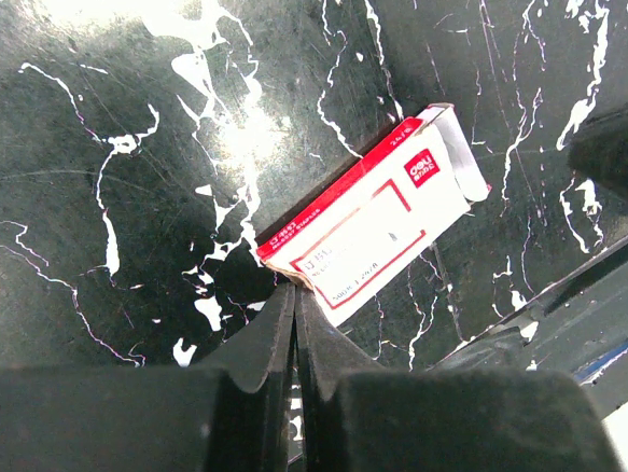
### The small white-and-red box near (376, 225) or point (573, 424), which one's closer?
point (573, 424)

### At what distance from the camera does point (152, 359) appear? In centimeters, please. Roughly is fine.
14

### Depth to point (613, 238), please. In centimeters, please. Roughly is fine.
21

### Which is farther from the spot the photo was taken from, point (250, 135) or point (490, 127)?
point (490, 127)

### Find the distance between point (156, 8) and the camera. In centimeters, please. Roughly is fine.
10

### distance from the small white-and-red box near (376, 225) to point (152, 359)? In centimeters, please. Roughly is fine.
9

### what's the real distance point (613, 238) to point (573, 424)
In centimeters, please. Roughly is fine.
22

